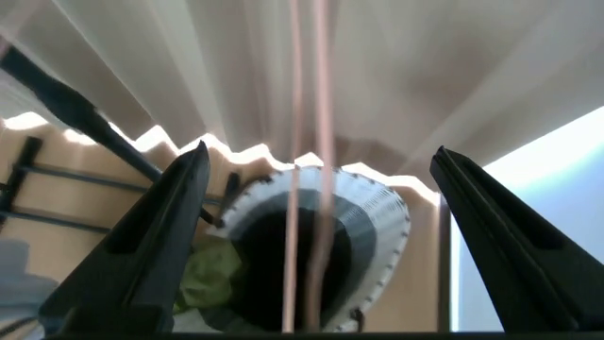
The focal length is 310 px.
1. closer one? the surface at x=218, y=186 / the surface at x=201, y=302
surface at x=201, y=302
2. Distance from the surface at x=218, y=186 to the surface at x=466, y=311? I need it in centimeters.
83.3
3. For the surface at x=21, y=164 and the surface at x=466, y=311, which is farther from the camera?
surface at x=21, y=164
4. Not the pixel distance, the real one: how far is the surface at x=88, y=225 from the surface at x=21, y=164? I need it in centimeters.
31.4
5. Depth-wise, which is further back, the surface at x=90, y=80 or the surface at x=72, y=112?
surface at x=90, y=80
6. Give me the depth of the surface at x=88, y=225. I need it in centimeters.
97.4
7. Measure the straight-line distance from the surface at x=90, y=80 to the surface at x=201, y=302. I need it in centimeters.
59.7
